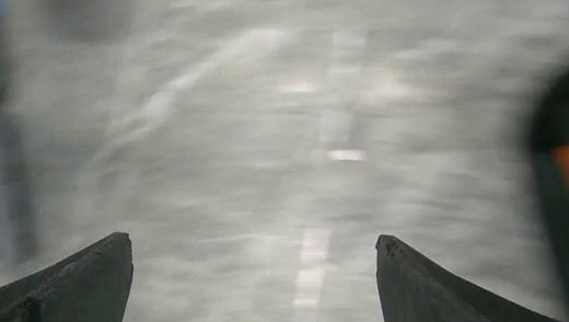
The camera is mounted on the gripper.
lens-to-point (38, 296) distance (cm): 9.0
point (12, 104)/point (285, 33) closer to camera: point (285, 33)
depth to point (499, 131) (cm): 21.1
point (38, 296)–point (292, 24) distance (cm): 19.2
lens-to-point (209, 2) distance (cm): 26.8
